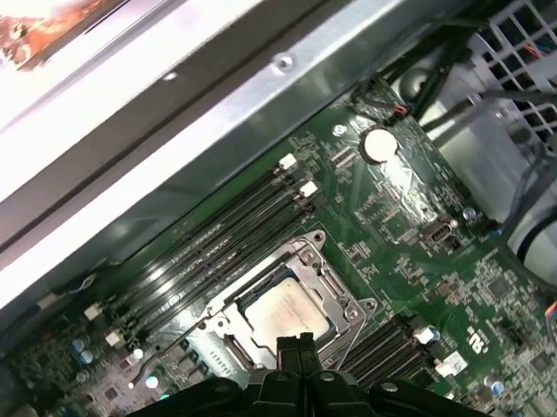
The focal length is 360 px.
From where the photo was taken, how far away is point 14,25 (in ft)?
0.79

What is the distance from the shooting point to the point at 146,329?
0.742 feet

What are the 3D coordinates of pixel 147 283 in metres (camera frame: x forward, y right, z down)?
(0.226, -0.083, 0.048)

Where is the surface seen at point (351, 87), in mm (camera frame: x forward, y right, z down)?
(227, 46, -77)

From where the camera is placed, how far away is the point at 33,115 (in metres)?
0.25

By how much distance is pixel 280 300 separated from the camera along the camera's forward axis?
0.730 feet

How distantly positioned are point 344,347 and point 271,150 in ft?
0.44

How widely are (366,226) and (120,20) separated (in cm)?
21.9

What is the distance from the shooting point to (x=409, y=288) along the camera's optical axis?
23.3 centimetres

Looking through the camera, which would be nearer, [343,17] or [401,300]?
[343,17]

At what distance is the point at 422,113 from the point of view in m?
0.24

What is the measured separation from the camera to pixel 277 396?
96 mm

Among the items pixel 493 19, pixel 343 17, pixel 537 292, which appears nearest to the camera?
pixel 343 17

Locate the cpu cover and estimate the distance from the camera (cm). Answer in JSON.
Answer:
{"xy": [344, 295], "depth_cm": 22.6}

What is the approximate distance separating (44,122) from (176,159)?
0.23 m

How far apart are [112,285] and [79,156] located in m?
0.17

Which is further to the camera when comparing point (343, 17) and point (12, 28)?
point (12, 28)

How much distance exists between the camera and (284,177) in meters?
0.22
